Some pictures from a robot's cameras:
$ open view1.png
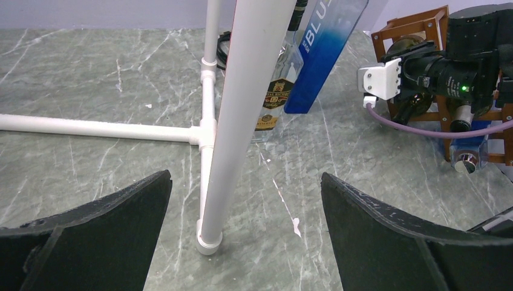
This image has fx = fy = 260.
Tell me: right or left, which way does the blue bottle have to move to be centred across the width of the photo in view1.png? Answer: left
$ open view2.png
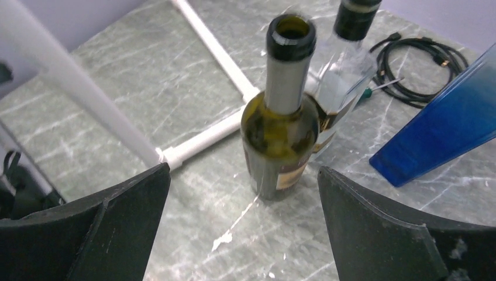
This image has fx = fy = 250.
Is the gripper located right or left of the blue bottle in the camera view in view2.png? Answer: left
